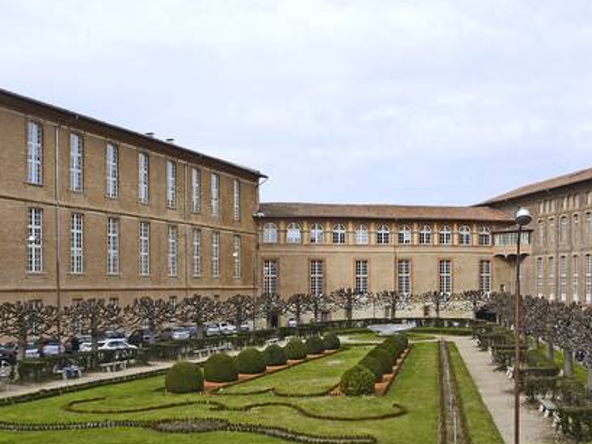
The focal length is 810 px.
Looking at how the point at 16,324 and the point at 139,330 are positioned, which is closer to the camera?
the point at 16,324

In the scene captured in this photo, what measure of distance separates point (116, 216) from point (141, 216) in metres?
3.04

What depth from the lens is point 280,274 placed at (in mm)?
79164

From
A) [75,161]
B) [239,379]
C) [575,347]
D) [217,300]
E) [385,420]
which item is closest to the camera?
[385,420]

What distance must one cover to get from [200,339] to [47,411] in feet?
69.5

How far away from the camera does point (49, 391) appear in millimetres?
31857

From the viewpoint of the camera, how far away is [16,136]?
165 ft

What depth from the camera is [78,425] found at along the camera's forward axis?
79.8 feet

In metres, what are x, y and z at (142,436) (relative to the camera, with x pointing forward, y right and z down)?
(22.74, -4.27, 5.98)

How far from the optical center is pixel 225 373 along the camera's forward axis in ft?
112

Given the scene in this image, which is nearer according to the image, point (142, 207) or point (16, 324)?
point (16, 324)

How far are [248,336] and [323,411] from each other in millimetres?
27900

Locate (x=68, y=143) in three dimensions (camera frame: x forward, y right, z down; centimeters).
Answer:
(5488, -1509, -519)

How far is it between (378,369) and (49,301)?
87.9 feet

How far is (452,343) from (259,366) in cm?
2112

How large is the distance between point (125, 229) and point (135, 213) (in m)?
1.79

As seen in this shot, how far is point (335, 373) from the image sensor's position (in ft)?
120

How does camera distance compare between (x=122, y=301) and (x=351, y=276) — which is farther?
(x=351, y=276)

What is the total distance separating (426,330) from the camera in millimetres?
66209

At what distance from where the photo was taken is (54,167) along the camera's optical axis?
53.2m

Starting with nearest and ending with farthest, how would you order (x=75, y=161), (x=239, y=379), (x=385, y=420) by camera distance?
(x=385, y=420), (x=239, y=379), (x=75, y=161)

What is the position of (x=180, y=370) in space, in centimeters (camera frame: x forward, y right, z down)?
(3152, -447, 578)

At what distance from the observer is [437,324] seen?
2812 inches
